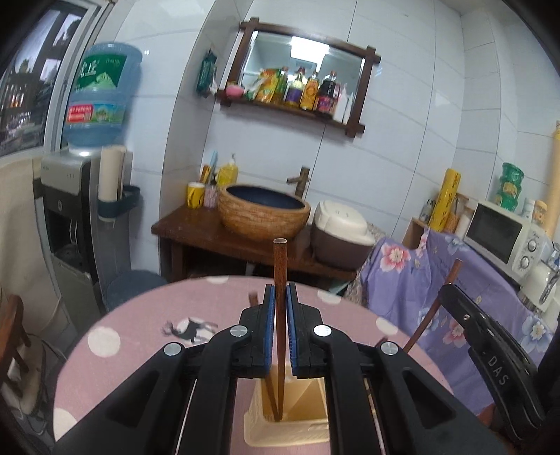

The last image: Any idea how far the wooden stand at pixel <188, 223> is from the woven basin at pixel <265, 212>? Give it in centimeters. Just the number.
32.2
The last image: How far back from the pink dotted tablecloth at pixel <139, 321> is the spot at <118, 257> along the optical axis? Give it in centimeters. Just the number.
40.7
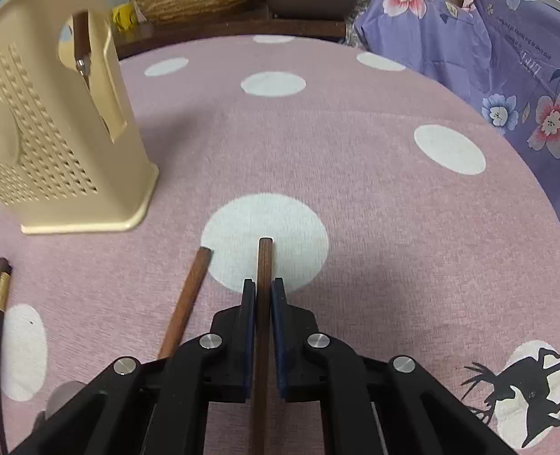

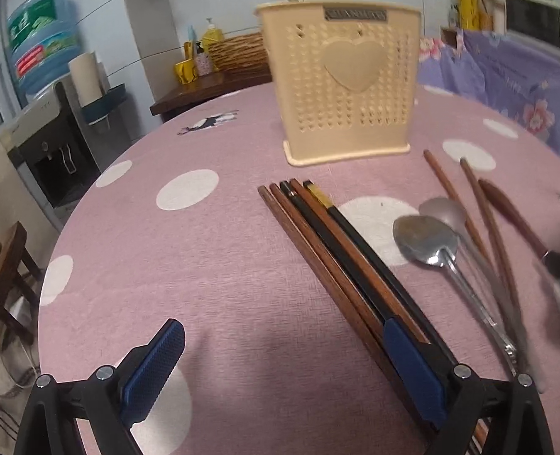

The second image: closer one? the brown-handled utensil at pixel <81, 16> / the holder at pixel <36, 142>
brown-handled utensil
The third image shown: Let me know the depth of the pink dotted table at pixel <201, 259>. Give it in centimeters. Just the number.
17.8
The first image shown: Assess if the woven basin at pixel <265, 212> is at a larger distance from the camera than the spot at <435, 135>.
No
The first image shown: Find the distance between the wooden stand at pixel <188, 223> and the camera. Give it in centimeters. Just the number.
80.1
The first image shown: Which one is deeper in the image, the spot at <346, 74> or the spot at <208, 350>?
spot at <346, 74>
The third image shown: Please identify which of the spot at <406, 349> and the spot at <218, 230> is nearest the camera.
spot at <406, 349>
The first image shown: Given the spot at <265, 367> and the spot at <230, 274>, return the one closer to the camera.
spot at <265, 367>
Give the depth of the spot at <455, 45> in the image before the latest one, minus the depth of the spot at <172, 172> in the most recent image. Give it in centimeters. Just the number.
16.0
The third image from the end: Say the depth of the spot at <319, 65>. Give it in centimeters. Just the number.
87.2
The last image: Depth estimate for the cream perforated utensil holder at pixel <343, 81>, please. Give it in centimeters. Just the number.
18.7
